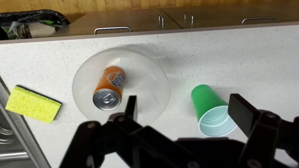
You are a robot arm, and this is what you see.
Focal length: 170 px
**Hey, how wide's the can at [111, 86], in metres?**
Approximately 0.052m

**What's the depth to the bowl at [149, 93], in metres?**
Approximately 0.457m

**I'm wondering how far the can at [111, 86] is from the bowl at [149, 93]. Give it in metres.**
Approximately 0.145m

